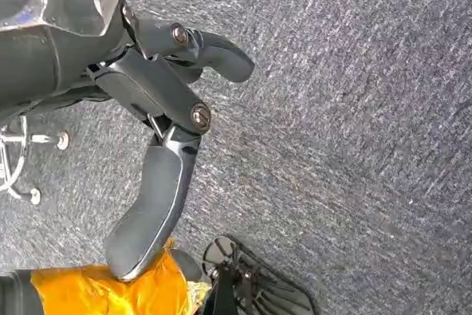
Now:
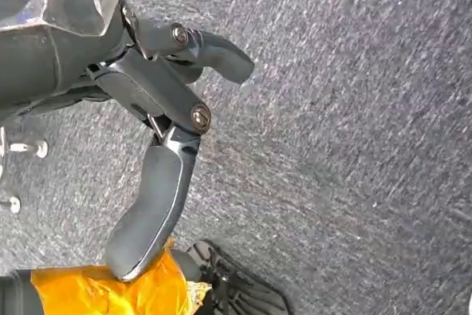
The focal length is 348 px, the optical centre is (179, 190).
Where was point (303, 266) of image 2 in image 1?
[330, 265]
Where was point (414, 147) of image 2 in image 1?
[456, 140]
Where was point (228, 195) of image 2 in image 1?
[252, 190]
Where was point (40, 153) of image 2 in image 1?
[61, 145]
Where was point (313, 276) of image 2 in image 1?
[341, 275]
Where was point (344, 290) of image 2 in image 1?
[375, 291]
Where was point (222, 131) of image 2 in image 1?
[247, 124]
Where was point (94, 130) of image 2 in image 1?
[115, 122]
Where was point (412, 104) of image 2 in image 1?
[456, 95]
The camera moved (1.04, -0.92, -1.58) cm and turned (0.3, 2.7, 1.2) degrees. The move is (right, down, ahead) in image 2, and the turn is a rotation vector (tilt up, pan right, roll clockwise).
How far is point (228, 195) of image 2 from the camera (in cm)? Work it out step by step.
In image 1: (252, 190)
Lens distortion: small
Corrected for the turn = (252, 190) rotated by (-0.3, -2.7, -1.2) degrees = (235, 190)
Shift in x = 235 − 228 = 7 px, too small to triangulate
Depth ≈ 62.0 cm
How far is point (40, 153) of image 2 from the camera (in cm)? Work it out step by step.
In image 1: (61, 145)
Lens distortion: small
Corrected for the turn = (61, 145) rotated by (-0.3, -2.7, -1.2) degrees = (42, 149)
Shift in y = 149 − 153 = -4 px, too small to triangulate
Depth ≈ 90.9 cm
